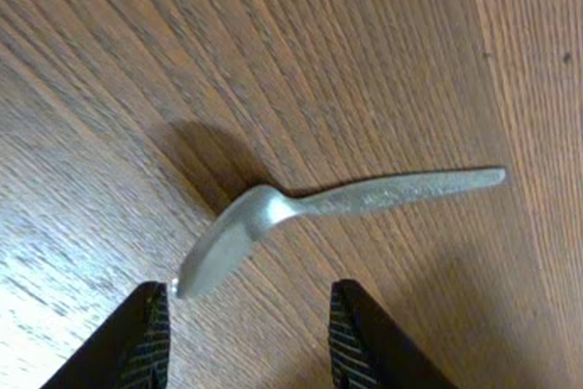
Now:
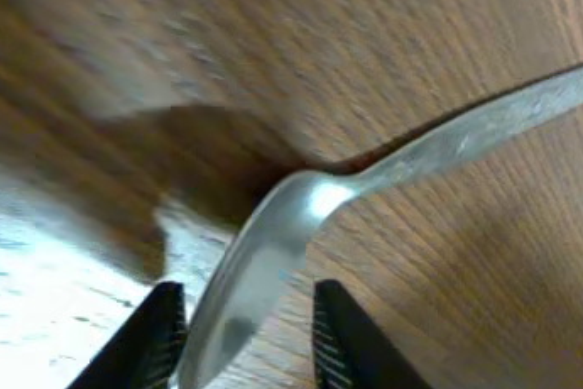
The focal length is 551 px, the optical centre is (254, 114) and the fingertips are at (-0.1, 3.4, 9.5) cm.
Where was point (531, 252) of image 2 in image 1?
[478, 285]
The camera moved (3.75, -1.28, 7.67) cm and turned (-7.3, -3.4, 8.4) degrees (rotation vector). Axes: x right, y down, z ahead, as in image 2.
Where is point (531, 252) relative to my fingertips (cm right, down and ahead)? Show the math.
In image 1: (478, 285)
Lens distortion: small
Without the rotation = (478, 285) rotated by (7.3, 3.4, -8.4) degrees = (528, 178)
Parallax in y = 178 − 252 = -74 px
Pixels from centre = 178 − 114 = 64 px
Depth = (focal length × move down − pixels from centre × move ahead) ÷ parallax = (551 × (-1.28) − 64 × 7.67) ÷ (-74) = (-705.28 − 490.88) ÷ (-74) = -1196.16 ÷ (-74) = 16.2 cm
Right of the camera = (x − centre x) × depth ÷ focal length = (531 − 254) × 16.2 ÷ 551 = 8.1 cm
Down from the camera = (y − centre y) × depth ÷ focal length = (252 − 114) × 16.2 ÷ 551 = 4.1 cm
From the fingertips = (right, down, depth) − fingertips = (8.1, 4.1, 16.2) − (-0.1, 3.4, 9.5) = (8.2, 0.7, 6.7) cm
Would closing now pinch that exact spot? no
